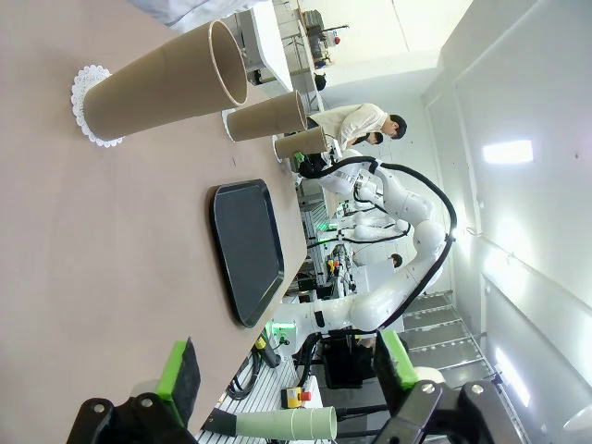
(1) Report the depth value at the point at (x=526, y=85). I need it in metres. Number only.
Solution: 2.14
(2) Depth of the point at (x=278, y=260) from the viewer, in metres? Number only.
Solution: 0.90
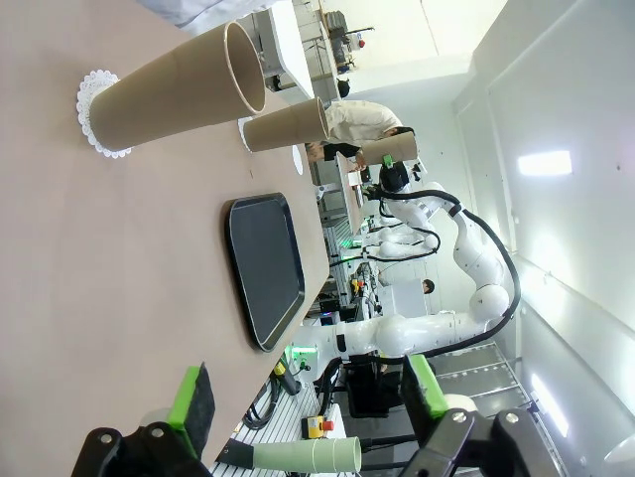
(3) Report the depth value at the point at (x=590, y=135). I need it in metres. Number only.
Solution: 1.99
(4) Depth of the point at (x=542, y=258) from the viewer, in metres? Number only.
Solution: 3.07
